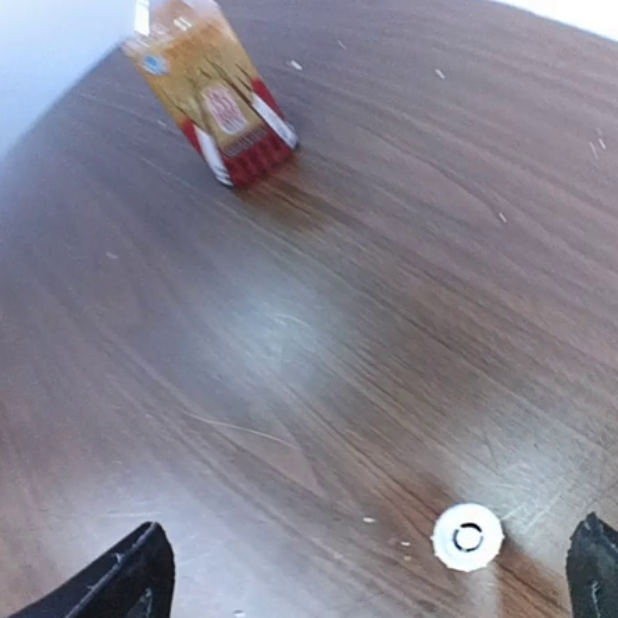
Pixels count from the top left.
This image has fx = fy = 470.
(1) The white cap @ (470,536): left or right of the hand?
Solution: Right.
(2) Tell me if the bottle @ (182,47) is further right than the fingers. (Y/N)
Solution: N.
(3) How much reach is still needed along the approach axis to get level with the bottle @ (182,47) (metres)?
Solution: ~0.209 metres.
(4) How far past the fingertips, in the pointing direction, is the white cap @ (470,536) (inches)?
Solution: ~3.1 inches.
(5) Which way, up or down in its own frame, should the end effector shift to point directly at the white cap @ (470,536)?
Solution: Down.
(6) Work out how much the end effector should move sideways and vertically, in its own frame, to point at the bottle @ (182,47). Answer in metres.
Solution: 0.107 metres left / 0.131 metres up.
